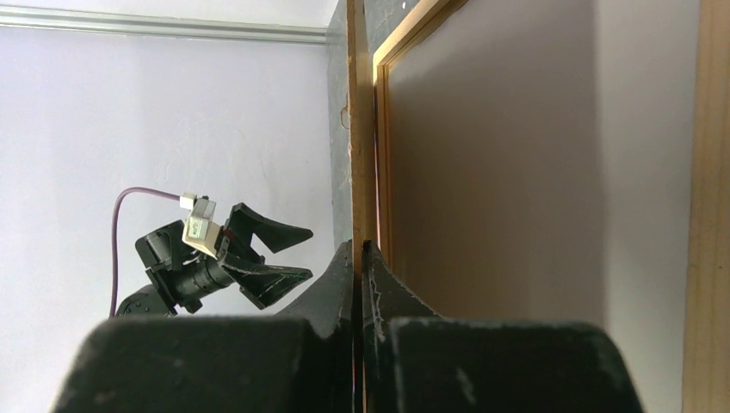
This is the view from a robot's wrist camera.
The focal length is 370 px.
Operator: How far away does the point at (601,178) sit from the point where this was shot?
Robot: That's 15.8cm.
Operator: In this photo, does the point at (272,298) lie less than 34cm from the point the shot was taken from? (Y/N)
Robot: N
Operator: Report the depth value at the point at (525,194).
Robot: Depth: 20.6cm.
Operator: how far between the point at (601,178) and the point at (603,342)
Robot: 15.1cm
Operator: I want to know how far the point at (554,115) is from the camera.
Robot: The depth is 18.2cm.
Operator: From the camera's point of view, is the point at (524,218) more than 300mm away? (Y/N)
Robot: N
